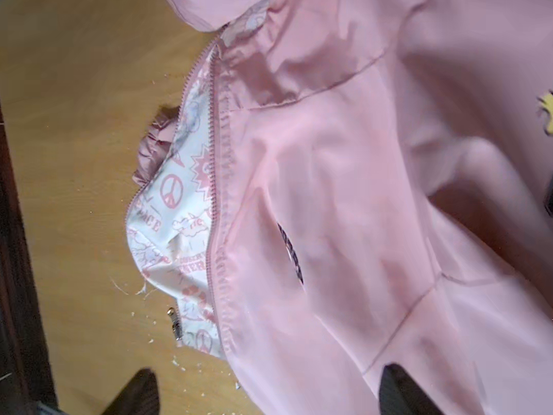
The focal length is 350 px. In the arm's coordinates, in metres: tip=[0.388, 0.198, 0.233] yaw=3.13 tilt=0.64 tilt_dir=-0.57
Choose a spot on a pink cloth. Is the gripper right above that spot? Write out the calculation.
Pink cloth: pixel (442, 128)
Where the gripper would land: (394, 233)
Error right in the image ≈ 0.026 m
Error up in the image ≈ 0.066 m
Image right, in the arm's axes = (cos(yaw), sin(yaw)) = (cos(3.13), sin(3.13)) = (-1.000, 0.012)
Image up, in the arm's axes = (-sin(yaw), cos(yaw)) = (-0.012, -1.000)
Move = error right × image right + error up × image up = 0.026 × (-1.000, 0.012) + 0.066 × (-0.012, -1.000) = (-0.027, -0.066) m
Target = tip + move = (0.388, 0.198) + (-0.027, -0.066) = (0.361, 0.132) m
Distance to move = √((-0.027)² + (-0.066)²) = 0.071 m
Lined up (within 0.02 m)? 0.071 ≥ 0.02, so no
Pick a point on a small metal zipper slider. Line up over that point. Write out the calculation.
Small metal zipper slider: pixel (174, 315)
Where the gripper would land: (394, 233)
Error right in the image ≈ -0.282 m
Error up in the image ≈ -0.159 m
Image right, in the arm's axes = (cos(yaw), sin(yaw)) = (cos(3.13), sin(3.13)) = (-1.000, 0.012)
Image up, in the arm's axes = (-sin(yaw), cos(yaw)) = (-0.012, -1.000)
Move = error right × image right + error up × image up = -0.282 × (-1.000, 0.012) + (-0.159) × (-0.012, -1.000) = (0.284, 0.156) m
Target = tip + move = (0.388, 0.198) + (0.284, 0.156) = (0.672, 0.354) m
Distance to move = √(0.284² + 0.156²) = 0.324 m
Lined up before the move (within 0.02 m)? 0.324 ≥ 0.02, so no
